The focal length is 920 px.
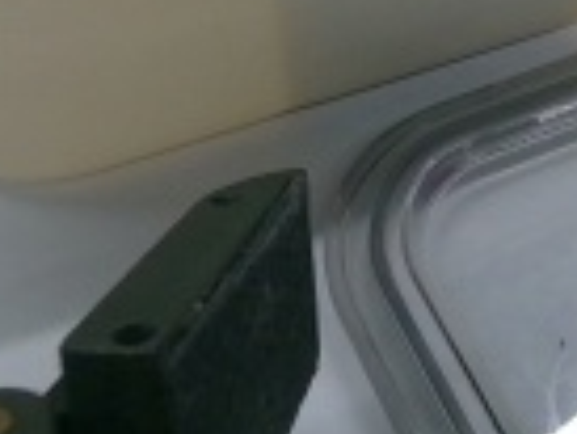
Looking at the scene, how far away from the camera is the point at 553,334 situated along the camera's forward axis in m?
0.13

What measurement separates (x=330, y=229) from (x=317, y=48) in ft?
0.09

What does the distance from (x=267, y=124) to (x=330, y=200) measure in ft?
0.06

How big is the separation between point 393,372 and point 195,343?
0.07 m

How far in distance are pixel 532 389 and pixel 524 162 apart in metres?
0.04

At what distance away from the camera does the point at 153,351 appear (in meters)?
0.07

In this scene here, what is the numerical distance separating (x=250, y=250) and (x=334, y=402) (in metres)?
0.06

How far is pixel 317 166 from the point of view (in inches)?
6.00

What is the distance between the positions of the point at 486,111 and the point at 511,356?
45mm

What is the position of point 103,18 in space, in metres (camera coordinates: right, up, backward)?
(-0.023, 0.026, -0.128)

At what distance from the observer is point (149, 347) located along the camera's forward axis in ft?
0.21

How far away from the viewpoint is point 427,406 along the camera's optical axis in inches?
5.07

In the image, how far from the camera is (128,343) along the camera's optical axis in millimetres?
69

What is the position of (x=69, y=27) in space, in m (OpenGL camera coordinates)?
(-0.027, 0.025, -0.128)

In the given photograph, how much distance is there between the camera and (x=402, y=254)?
0.14m

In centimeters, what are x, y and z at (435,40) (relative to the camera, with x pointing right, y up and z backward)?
(2.5, 3.0, -15.2)

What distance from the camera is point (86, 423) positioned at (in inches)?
2.66

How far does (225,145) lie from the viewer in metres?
0.16
